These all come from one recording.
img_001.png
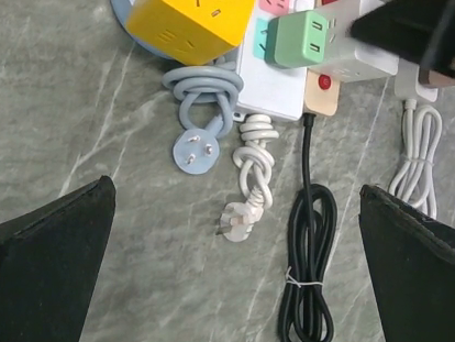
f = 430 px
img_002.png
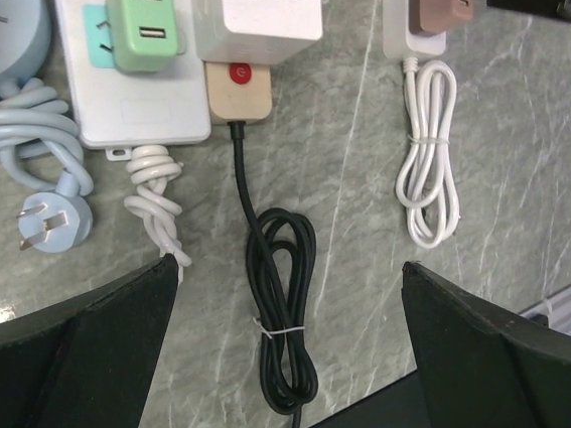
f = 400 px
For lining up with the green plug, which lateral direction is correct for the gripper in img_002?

left

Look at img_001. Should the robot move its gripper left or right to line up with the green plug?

right

